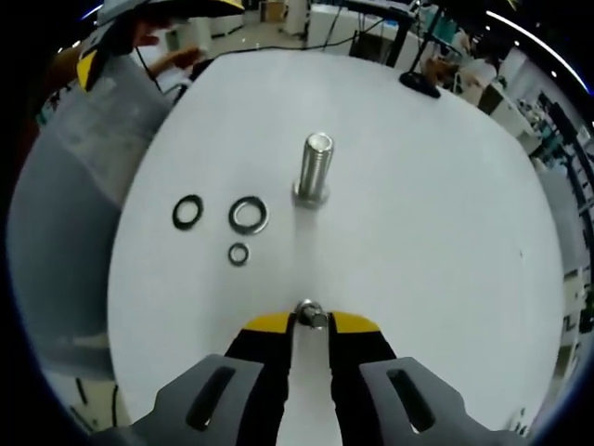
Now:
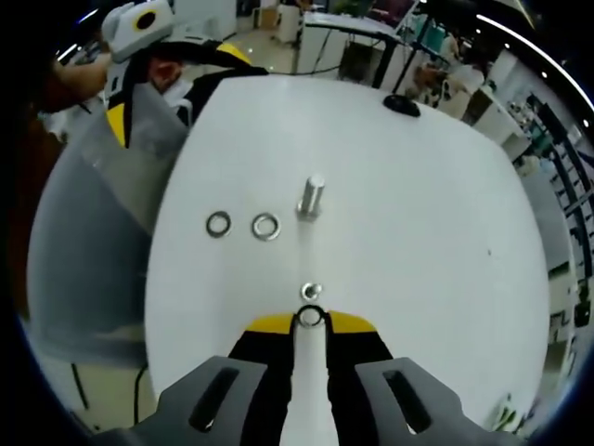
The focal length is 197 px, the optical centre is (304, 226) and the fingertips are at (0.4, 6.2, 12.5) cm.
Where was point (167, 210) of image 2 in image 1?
[137, 193]
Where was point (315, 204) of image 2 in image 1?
[318, 183]
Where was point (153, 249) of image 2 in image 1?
[118, 239]
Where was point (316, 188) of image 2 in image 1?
[320, 153]
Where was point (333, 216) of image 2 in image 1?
[338, 204]
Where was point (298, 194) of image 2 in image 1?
[295, 173]
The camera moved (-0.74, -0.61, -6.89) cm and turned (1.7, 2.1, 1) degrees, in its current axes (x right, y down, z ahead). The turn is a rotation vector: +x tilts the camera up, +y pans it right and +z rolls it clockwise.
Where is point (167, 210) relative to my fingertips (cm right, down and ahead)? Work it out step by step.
Same point in image 1: (137, 193)
Lens distortion: too large to triangulate
Depth by eye ≈ 22.9 cm
Right of the camera ≈ -19.3 cm
Down from the camera ≈ -2.3 cm
Offset = (right, down, depth) − fingertips = (-19.3, -2.3, 22.9) − (0.4, 6.2, 12.5) = (-19.7, -8.5, 10.4) cm
Between the fingers? no
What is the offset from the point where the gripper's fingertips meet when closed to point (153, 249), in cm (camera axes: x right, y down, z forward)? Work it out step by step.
Same point in image 1: (118, 239)
Lens distortion: too large to triangulate
Depth by eye ≈ 20.6 cm
Right of the camera ≈ -20.1 cm
Down from the camera ≈ 3.0 cm
Offset = (right, down, depth) − fingertips = (-20.1, 3.0, 20.6) − (0.4, 6.2, 12.5) = (-20.5, -3.2, 8.1) cm
Between the fingers? no
